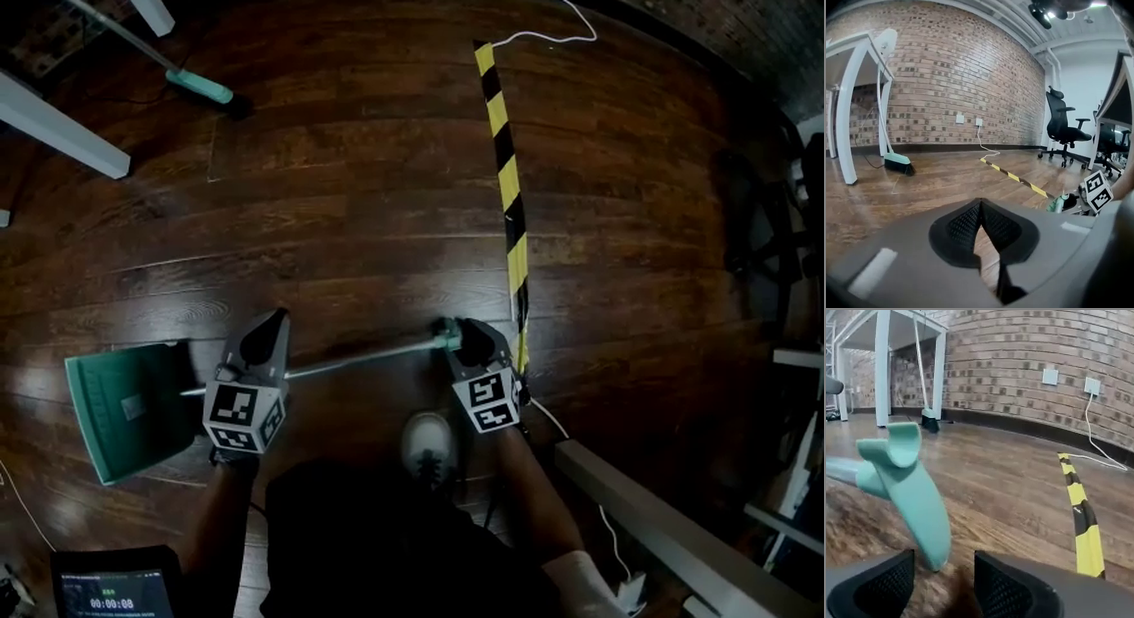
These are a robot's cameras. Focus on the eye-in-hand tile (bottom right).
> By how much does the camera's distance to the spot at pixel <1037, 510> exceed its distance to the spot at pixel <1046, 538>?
Around 0.2 ft
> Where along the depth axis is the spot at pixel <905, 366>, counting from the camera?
Around 3.9 ft
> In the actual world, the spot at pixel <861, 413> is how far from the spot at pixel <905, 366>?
Around 3.6 ft
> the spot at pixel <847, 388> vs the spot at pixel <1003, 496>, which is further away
The spot at pixel <847, 388>
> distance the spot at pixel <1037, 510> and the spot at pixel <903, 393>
Around 5.2 ft
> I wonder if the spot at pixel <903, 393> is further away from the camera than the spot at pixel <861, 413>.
No
